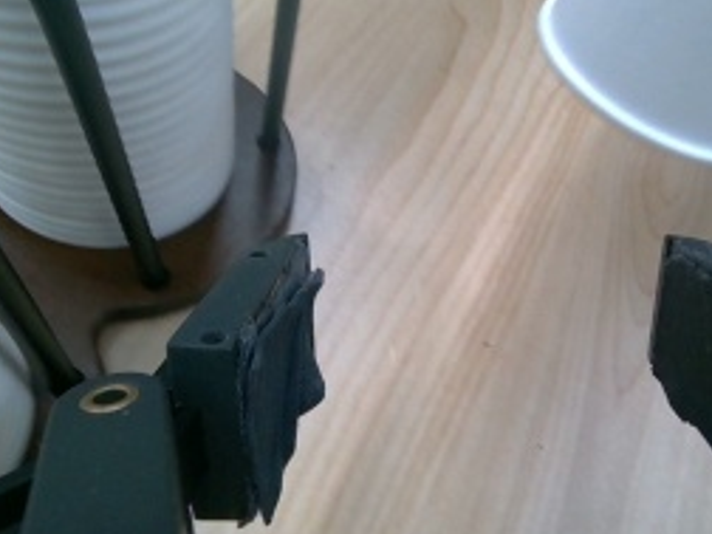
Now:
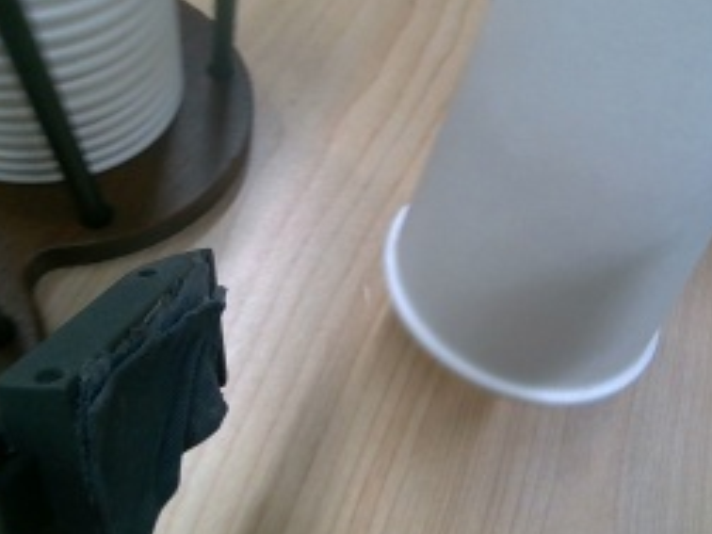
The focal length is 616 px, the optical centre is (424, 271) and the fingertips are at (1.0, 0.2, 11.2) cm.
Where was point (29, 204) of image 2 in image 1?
[97, 268]
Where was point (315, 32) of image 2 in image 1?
[355, 99]
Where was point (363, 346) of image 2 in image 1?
[387, 403]
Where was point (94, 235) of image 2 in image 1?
[152, 296]
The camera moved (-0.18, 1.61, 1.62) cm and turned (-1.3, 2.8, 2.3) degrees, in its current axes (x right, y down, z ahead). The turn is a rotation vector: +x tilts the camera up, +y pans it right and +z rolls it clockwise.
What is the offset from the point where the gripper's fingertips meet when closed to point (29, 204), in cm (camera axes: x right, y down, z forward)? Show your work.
Match in image 1: (97, 268)
Lens distortion: small
Without the rotation = (97, 268) rotated by (1.3, -2.8, -2.3) degrees = (57, 268)
Parallax in y = 268 − 204 = 64 px
Pixels from centre = 268 − 271 = -3 px
Depth = (focal length × move down − pixels from centre × move ahead) ÷ parallax = (616 × 1.61 − (-3) × 1.62) ÷ 64 = (991.76 − (-4.86)) ÷ 64 = 996.62 ÷ 64 = 15.6 cm
Right of the camera = (x − centre x) × depth ÷ focal length = (29 − 424) × 15.6 ÷ 616 = -10.0 cm
Down from the camera = (y − centre y) × depth ÷ focal length = (204 − 271) × 15.6 ÷ 616 = -1.7 cm
Offset = (right, down, depth) − fingertips = (-10.0, -1.7, 15.6) − (1.0, 0.2, 11.2) = (-11.0, -1.9, 4.4) cm
Between the fingers? no
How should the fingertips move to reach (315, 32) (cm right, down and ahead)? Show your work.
Match in image 1: (355, 99)
Lens distortion: small
Without the rotation = (355, 99) rotated by (1.3, -2.8, -2.3) degrees = (317, 86)
Parallax in y = 86 − 32 = 54 px
Pixels from centre = 86 − 271 = -185 px
Depth = (focal length × move down − pixels from centre × move ahead) ÷ parallax = (616 × 1.61 − (-185) × 1.62) ÷ 54 = (991.76 − (-299.7)) ÷ 54 = 1291.46 ÷ 54 = 23.9 cm
Right of the camera = (x − centre x) × depth ÷ focal length = (315 − 424) × 23.9 ÷ 616 = -4.2 cm
Down from the camera = (y − centre y) × depth ÷ focal length = (32 − 271) × 23.9 ÷ 616 = -9.3 cm
Offset = (right, down, depth) − fingertips = (-4.2, -9.3, 23.9) − (1.0, 0.2, 11.2) = (-5.2, -9.5, 12.7) cm
Between the fingers? no
